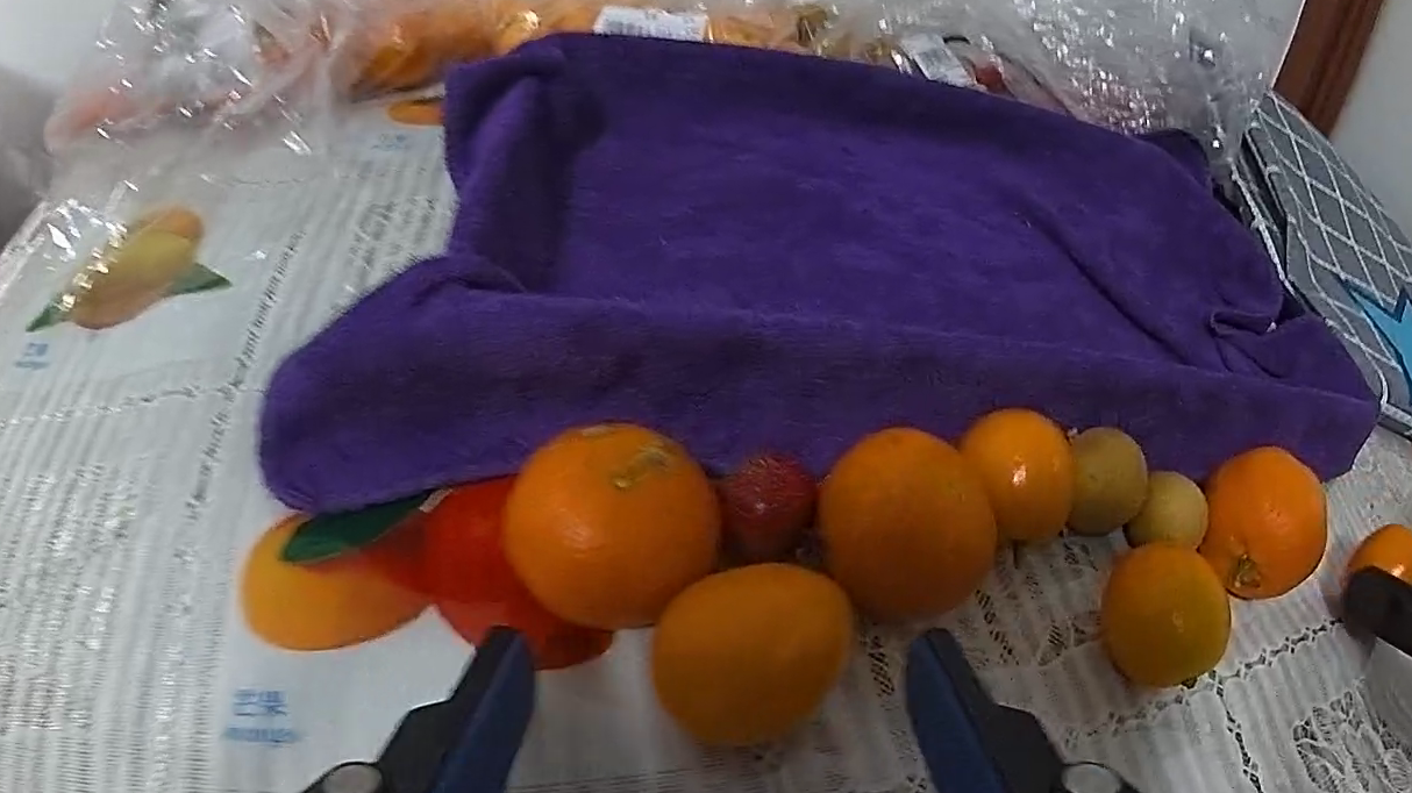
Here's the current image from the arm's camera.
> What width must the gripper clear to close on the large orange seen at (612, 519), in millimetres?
39 millimetres.
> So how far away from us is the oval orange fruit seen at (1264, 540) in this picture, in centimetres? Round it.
15 centimetres.
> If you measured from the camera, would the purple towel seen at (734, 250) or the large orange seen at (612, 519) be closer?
The large orange.
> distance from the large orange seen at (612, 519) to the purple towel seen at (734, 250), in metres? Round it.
0.13 metres.
